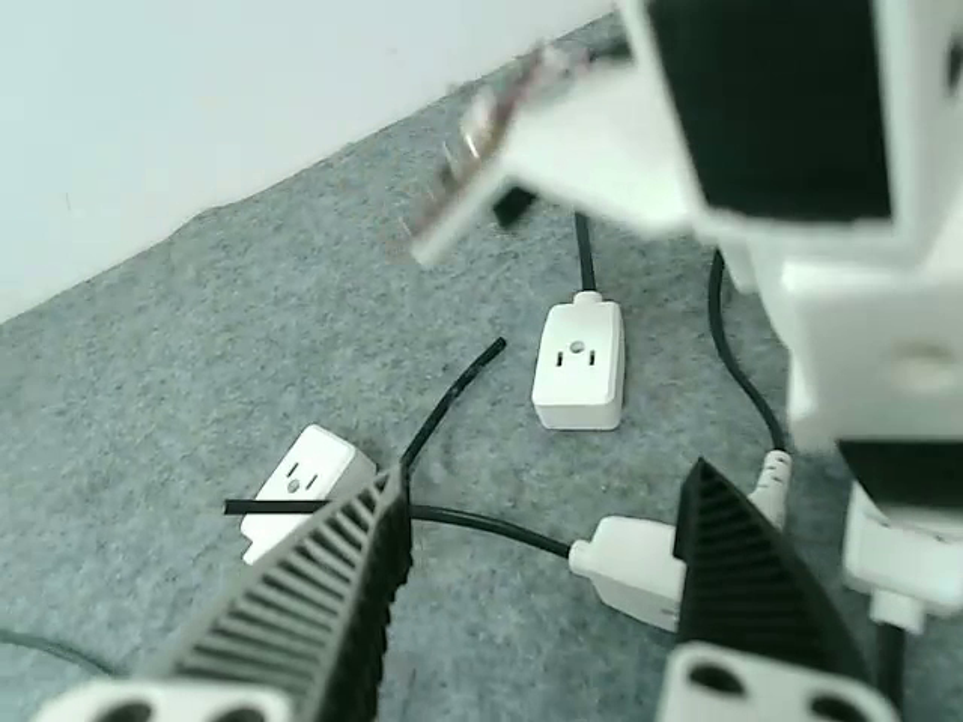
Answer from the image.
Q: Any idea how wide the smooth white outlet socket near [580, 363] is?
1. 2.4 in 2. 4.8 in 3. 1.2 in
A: 3. 1.2 in
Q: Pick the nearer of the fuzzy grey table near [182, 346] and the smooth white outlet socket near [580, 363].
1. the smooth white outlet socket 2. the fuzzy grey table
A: 1. the smooth white outlet socket
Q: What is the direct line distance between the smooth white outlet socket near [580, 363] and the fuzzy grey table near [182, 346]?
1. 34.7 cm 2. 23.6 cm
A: 2. 23.6 cm
